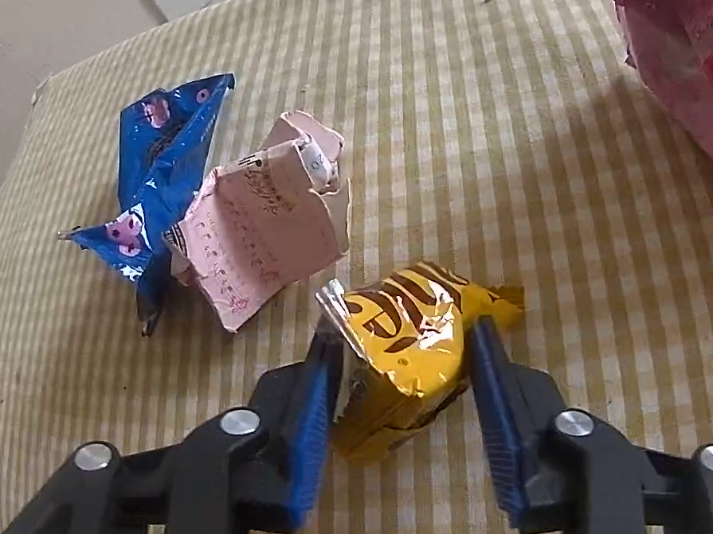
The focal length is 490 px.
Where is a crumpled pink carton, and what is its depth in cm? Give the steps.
Location: (268, 225)
Endpoints: (234, 161), (312, 275)
Span in pixels = sqrt((312 - 234)**2 + (275 - 161)**2) = 138 px
Actual span ~ 4.6 cm
Depth = focal length * actual span / span in pixels = 490 * 4.6 / 138 = 16.3 cm
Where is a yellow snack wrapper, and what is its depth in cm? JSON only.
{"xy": [403, 360], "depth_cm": 10.1}
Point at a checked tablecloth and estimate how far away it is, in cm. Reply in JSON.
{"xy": [562, 233], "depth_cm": 15.0}
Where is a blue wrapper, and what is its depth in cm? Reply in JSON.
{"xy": [156, 169], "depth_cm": 17.6}
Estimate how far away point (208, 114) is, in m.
0.203
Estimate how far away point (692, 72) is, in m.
0.121
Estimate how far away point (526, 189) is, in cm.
16.2
